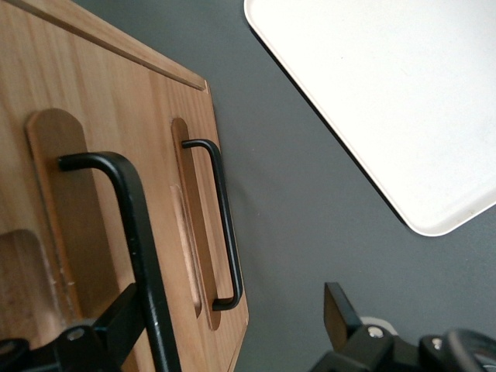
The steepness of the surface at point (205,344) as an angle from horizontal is 88 degrees.
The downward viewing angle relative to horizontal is 75 degrees.
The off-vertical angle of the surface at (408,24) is 89 degrees.
